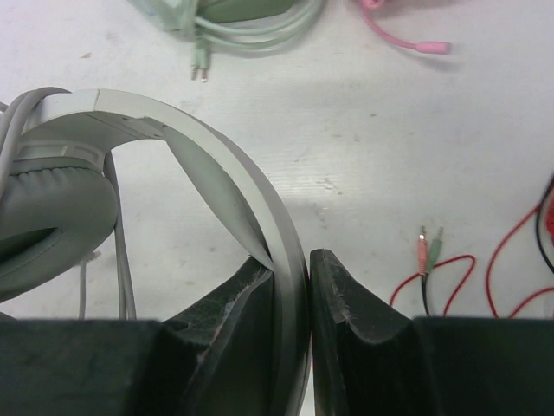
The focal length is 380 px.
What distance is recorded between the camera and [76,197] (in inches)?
6.41

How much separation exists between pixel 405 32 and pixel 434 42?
54 millimetres

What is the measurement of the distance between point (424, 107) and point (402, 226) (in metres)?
0.122

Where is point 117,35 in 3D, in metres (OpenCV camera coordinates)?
(-0.189, -0.204, 0.455)

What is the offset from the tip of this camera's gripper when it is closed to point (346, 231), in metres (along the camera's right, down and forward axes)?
(0.065, 0.006, 0.232)

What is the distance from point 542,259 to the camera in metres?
0.337

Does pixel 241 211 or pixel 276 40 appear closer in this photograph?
pixel 241 211

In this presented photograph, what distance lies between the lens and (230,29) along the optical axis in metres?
0.372

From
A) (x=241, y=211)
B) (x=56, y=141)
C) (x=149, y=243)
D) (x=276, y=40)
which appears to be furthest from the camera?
(x=149, y=243)

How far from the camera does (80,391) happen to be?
3.1cm

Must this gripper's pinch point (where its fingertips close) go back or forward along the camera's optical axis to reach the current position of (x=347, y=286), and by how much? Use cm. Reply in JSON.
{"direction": "back", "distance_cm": 5.2}

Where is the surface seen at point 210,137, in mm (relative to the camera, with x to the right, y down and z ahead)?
(-23, -24, 131)

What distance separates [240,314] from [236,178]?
5.8cm

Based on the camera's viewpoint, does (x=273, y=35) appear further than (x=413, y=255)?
Yes

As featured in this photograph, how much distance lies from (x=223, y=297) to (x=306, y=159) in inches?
12.40

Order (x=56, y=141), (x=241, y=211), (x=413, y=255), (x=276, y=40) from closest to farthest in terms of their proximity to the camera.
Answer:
(x=241, y=211) → (x=56, y=141) → (x=413, y=255) → (x=276, y=40)

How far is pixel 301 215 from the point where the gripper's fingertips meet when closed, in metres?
0.244

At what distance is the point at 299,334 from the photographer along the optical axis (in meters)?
0.116

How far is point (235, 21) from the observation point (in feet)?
1.295

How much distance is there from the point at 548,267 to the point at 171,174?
15.55 inches

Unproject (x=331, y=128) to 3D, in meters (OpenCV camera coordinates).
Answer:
(0.058, -0.083, 0.390)

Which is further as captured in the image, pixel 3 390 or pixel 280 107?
pixel 280 107

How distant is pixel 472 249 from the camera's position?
0.352 meters

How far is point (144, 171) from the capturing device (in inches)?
17.20

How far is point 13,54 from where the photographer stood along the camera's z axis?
0.487 metres

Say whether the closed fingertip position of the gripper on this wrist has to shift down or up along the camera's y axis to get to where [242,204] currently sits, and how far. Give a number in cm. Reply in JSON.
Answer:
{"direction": "up", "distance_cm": 1.9}

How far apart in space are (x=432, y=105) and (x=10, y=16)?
0.526 meters
